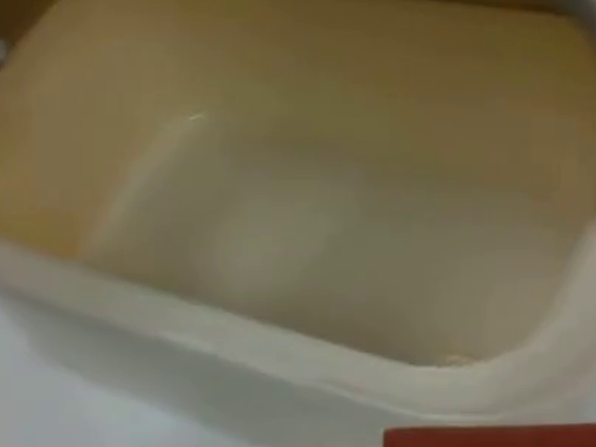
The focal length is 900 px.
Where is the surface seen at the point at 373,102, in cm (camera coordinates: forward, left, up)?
(54.9, -4.6, 7.3)

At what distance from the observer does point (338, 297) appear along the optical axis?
20.03 inches

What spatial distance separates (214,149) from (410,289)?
176 millimetres

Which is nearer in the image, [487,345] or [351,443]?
[351,443]

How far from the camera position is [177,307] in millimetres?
354

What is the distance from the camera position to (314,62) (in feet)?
1.801

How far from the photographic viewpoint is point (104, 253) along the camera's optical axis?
0.552m

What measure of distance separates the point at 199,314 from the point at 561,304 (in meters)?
0.137

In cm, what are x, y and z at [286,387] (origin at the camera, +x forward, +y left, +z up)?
(34.9, 0.4, -6.4)

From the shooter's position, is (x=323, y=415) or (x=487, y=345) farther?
(x=487, y=345)

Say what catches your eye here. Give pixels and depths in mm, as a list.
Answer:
- box (244,348): 337 mm

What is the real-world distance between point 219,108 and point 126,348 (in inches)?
8.96

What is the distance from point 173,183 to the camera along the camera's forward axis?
58.7cm

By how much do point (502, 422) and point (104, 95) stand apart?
33.8cm

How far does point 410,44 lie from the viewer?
503mm

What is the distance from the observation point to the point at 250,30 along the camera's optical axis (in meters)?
0.555

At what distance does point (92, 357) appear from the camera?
47.5cm
